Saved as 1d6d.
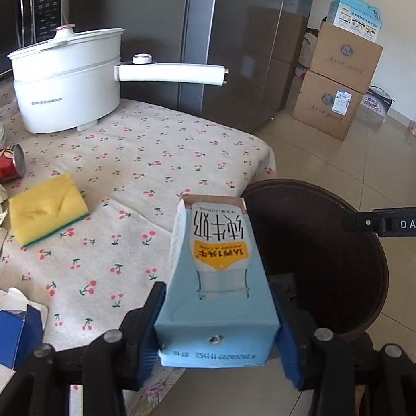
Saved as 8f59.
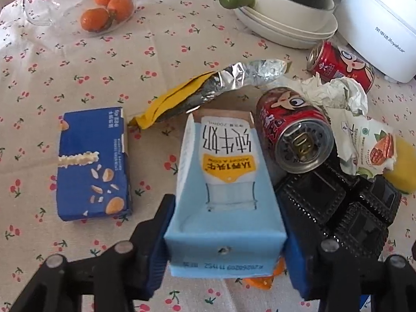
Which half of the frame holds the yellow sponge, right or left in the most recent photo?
right
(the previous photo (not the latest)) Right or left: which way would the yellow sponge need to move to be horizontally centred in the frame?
right
